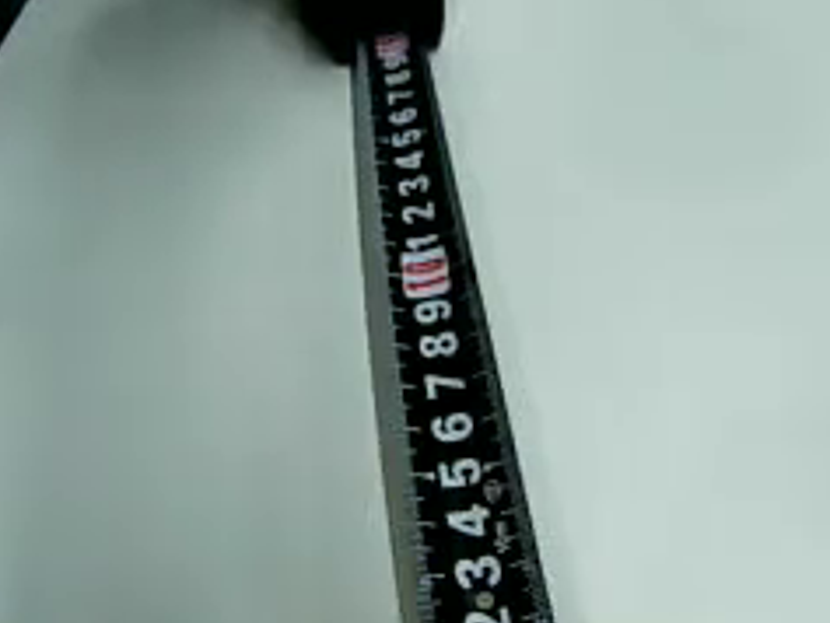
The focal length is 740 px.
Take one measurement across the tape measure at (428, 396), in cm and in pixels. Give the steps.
True size: about 2.5 cm
Edges: (380, 407), (497, 381)
Apparent size = sqrt((497 - 380)^2 + (407 - 381)^2) = 120 px
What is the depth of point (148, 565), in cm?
13.8
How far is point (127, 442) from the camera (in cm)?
15.5
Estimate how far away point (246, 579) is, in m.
0.136
